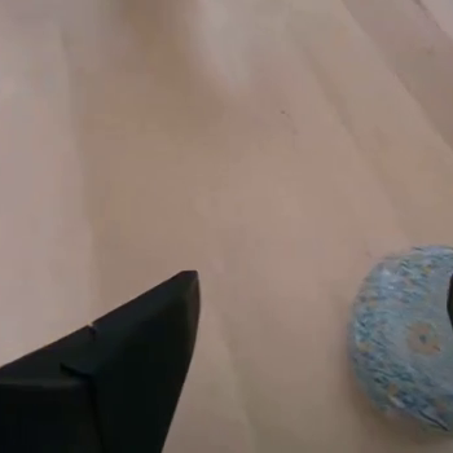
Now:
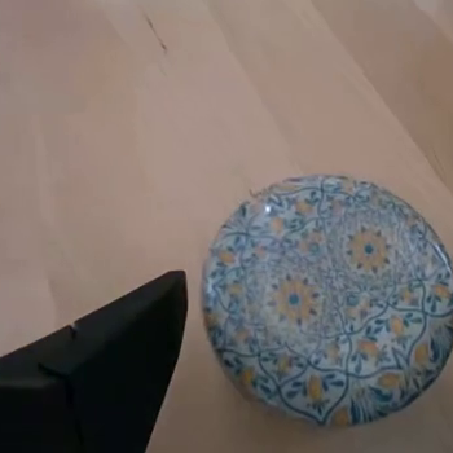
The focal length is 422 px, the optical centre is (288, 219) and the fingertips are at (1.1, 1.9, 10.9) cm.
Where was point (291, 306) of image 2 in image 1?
[421, 343]
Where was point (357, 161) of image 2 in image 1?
out of view
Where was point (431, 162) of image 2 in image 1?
out of view
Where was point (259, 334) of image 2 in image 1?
[399, 361]
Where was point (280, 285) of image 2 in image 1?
[412, 327]
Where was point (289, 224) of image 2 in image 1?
[417, 283]
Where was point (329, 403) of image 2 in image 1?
[452, 415]
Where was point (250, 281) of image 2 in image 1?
[391, 323]
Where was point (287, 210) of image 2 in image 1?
[415, 272]
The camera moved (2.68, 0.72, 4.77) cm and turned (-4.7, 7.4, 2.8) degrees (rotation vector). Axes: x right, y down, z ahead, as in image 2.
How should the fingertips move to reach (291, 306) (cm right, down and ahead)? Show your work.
Same point in image 1: (421, 343)
Lens distortion: small
With the camera's turn undone = (421, 343) rotated by (4.7, -7.4, -2.8) degrees = (366, 298)
Disparity in x = 366 - 291 = 75 px
Pixels from centre = 366 - 288 = 78 px
Depth = (focal length * move right - pixels from centre * move ahead) / disparity = (422 * 2.68 - 78 * 4.77) / 75 = (1130.96 - 372.06) / 75 = 758.9 / 75 = 10.1 cm
Right of the camera = (x - centre x) * depth / focal length = (291 - 288) * 10.1 / 422 = 0.1 cm
Down from the camera = (y - centre y) * depth / focal length = (306 - 219) * 10.1 / 422 = 2.1 cm
Offset = (right, down, depth) - fingertips = (0.1, 2.1, 10.1) - (1.1, 1.9, 10.9) = (-1.0, 0.2, -0.8) cm
Between the fingers? yes
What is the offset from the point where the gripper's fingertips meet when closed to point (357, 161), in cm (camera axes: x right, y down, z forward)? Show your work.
Same point in image 1: out of view, so can't triangulate
Estimated depth: about 16.4 cm
Right of the camera = (x - centre x) * depth / focal length = (357 - 288) * 16.4 / 422 = 2.7 cm
Down from the camera = (y - centre y) * depth / focal length = (161 - 219) * 16.4 / 422 = -2.3 cm
Offset = (right, down, depth) - fingertips = (2.7, -2.3, 16.4) - (1.1, 1.9, 10.9) = (1.6, -4.2, 5.5) cm
Between the fingers? no
